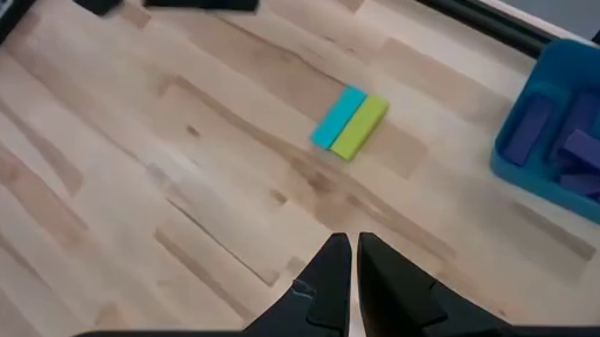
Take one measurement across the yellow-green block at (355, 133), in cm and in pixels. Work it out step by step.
Actual size ≈ 7.8 cm
Endpoints: (339, 155), (382, 97)
Size in pixels = sqrt((382 - 339)^2 + (155 - 97)^2) = 72 px
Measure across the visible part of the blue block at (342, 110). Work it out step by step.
Actual size ≈ 7.6 cm
Endpoints: (317, 146), (358, 89)
Size in pixels = sqrt((358 - 317)^2 + (146 - 89)^2) = 70 px
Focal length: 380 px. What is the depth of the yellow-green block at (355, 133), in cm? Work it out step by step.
Depth = focal length * actual size / size in pixels = 380 * 7.8 / 72 = 41.2 cm
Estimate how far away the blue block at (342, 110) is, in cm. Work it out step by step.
Depth = focal length * actual size / size in pixels = 380 * 7.6 / 70 = 41.3 cm
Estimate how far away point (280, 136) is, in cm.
44.3
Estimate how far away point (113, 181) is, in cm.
47.9
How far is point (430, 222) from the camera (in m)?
0.387
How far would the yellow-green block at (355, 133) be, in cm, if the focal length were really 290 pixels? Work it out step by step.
Depth = focal length * actual size / size in pixels = 290 * 7.8 / 72 = 31.4 cm
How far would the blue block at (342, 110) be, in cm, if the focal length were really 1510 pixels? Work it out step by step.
Depth = focal length * actual size / size in pixels = 1510 * 7.6 / 70 = 163.9 cm
